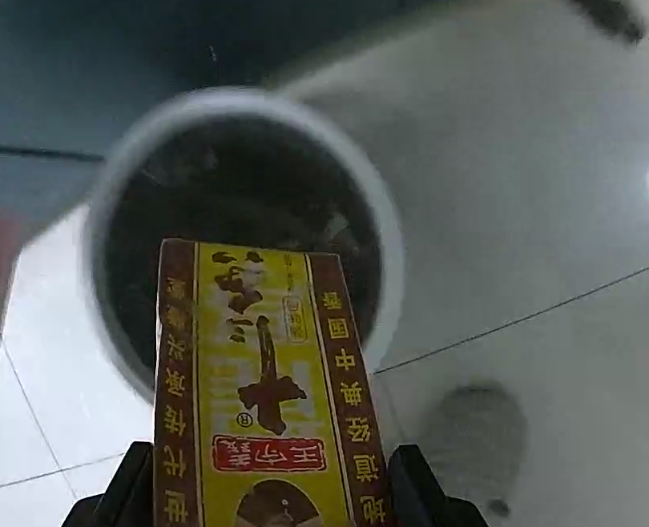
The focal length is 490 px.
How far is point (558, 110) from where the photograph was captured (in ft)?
1.665

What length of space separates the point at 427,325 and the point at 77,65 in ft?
1.481

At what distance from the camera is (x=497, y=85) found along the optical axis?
0.520 m

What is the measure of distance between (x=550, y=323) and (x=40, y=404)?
785 mm

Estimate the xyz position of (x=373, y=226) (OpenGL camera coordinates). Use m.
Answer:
(0.031, 0.024, -0.313)

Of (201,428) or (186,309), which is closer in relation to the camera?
(201,428)

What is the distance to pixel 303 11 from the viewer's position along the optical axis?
0.371 metres

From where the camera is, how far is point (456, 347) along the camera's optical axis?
22.15 inches

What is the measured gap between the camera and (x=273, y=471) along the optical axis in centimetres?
10.2

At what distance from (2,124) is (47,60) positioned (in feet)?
0.258

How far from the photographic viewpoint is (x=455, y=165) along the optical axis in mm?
542

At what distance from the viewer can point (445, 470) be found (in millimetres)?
576

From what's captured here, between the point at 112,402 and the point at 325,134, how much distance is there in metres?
0.568

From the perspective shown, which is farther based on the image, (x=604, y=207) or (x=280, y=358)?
(x=604, y=207)

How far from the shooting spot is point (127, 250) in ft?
1.296

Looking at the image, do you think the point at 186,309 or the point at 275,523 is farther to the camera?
the point at 186,309

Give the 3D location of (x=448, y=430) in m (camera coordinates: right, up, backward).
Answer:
(0.156, -0.201, -0.571)
